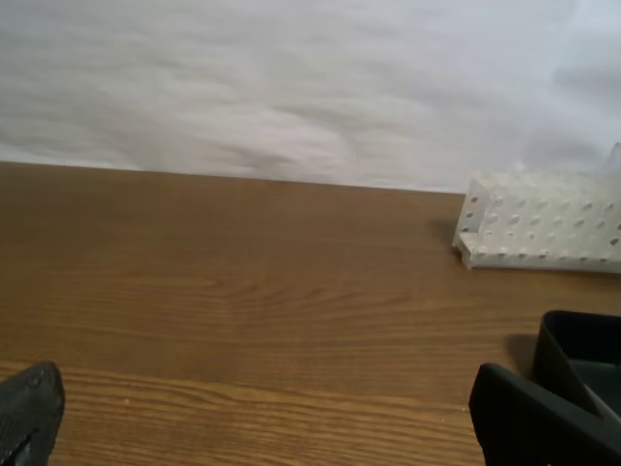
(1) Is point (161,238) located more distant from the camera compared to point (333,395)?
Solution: Yes.
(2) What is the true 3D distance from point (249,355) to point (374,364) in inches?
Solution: Somewhere around 3.9 inches.
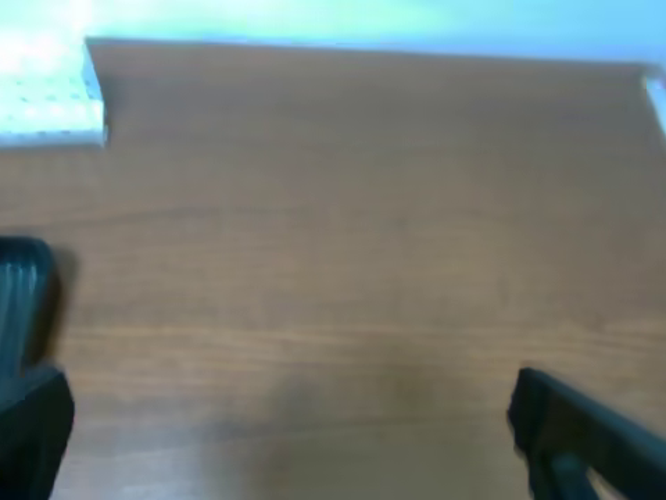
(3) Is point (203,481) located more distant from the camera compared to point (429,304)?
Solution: No.
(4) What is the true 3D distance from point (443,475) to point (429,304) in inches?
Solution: Somewhere around 5.2 inches.
